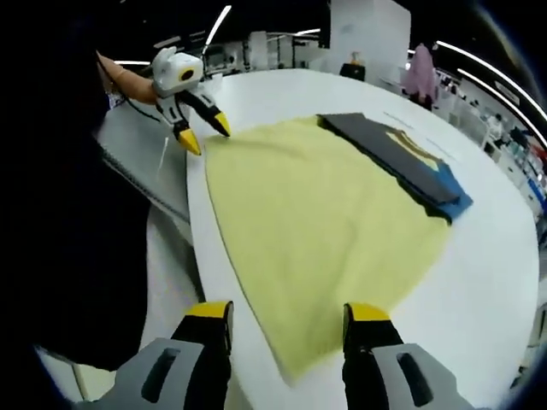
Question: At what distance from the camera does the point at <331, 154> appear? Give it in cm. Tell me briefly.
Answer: That's 25.7 cm.

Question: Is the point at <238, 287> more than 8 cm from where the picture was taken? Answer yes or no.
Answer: Yes

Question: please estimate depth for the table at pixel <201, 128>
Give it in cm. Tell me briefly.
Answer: 36.3 cm.

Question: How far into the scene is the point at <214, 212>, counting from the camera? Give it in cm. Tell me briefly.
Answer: 19.6 cm.

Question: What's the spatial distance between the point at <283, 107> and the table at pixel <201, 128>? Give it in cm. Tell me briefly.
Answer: Approximately 22.1 cm.

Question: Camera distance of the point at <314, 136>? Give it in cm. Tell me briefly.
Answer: About 29.3 cm.

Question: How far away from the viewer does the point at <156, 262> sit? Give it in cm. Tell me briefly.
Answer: Looks like 14.5 cm.

